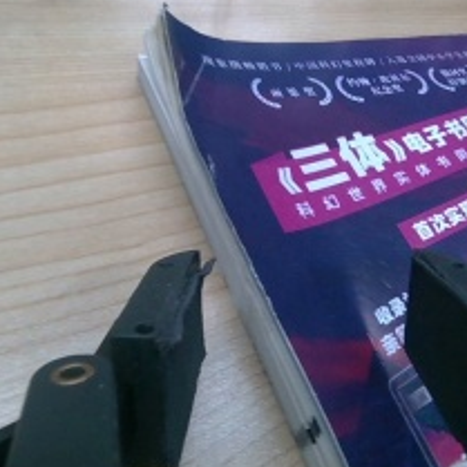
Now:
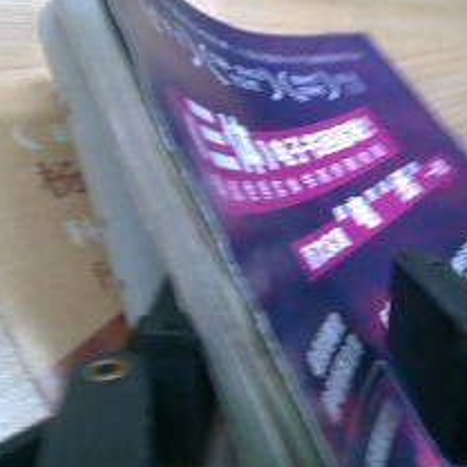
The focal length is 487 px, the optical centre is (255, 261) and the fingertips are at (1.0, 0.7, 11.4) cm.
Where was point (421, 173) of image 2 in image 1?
out of view
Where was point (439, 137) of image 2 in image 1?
out of view
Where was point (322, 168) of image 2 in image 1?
[463, 148]
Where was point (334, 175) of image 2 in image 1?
out of view
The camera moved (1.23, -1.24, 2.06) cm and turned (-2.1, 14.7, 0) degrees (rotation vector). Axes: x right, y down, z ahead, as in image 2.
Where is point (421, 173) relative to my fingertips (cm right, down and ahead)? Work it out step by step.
Same point in image 1: out of view, so can't triangulate
Estimated depth: about 18.2 cm
Right of the camera = (x - centre x) * depth / focal length = (421 - 255) * 18.2 / 487 = 6.2 cm
Down from the camera = (y - centre y) * depth / focal length = (173 - 261) * 18.2 / 487 = -3.3 cm
From the fingertips = (right, down, depth) - fingertips = (6.2, -3.3, 18.2) - (1.0, 0.7, 11.4) = (5.2, -4.0, 6.8) cm
Between the fingers? no
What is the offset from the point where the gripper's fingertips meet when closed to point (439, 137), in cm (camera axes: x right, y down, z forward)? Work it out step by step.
Same point in image 1: out of view, so can't triangulate
Estimated depth: about 20.5 cm
Right of the camera = (x - centre x) * depth / focal length = (439 - 255) * 20.5 / 487 = 7.7 cm
Down from the camera = (y - centre y) * depth / focal length = (137 - 261) * 20.5 / 487 = -5.2 cm
From the fingertips = (right, down, depth) - fingertips = (7.7, -5.2, 20.5) - (1.0, 0.7, 11.4) = (6.7, -5.9, 9.1) cm
Between the fingers? no
